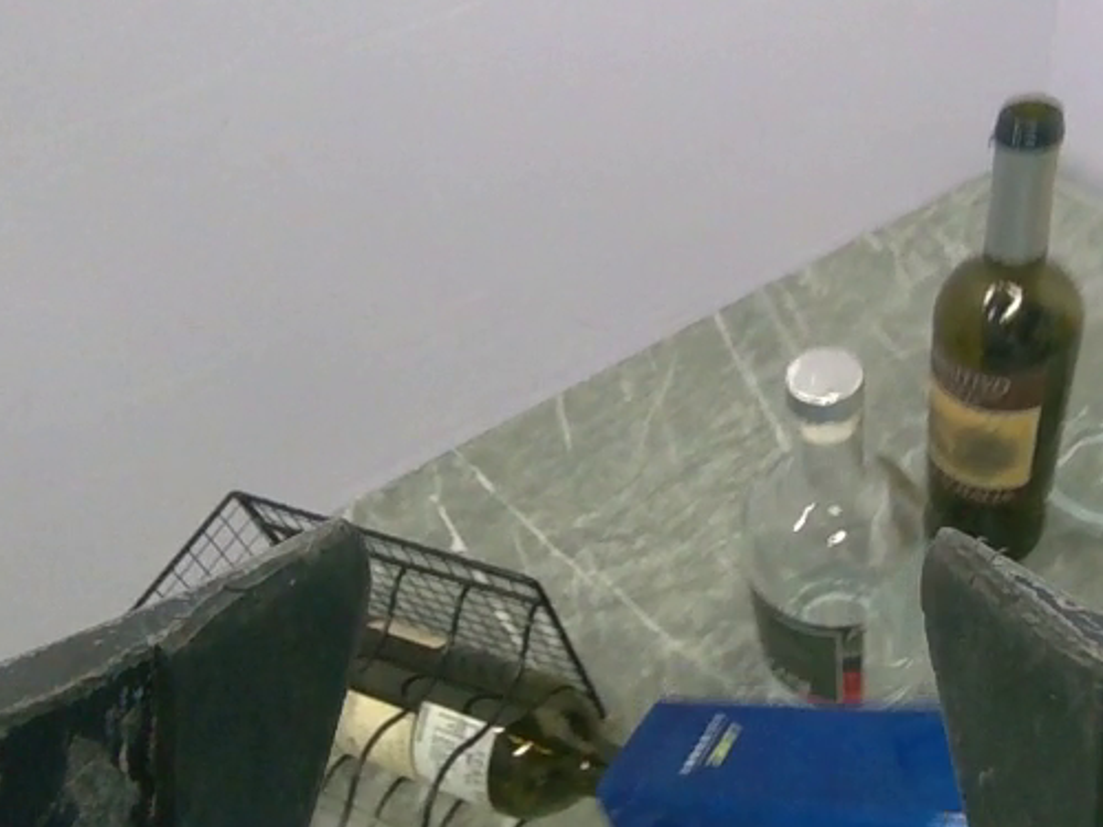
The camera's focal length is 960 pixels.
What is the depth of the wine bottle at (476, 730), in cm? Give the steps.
Real size ~ 7.1 cm
Opposite edges: (452, 795), (502, 661)
Size in pixels = sqrt((502 - 452)**2 + (795 - 661)**2) = 143 px
Depth = focal length * real size / size in pixels = 960 * 7.1 / 143 = 47.7 cm
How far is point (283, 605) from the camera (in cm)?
11.5
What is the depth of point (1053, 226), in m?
0.818
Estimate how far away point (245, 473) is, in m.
0.659
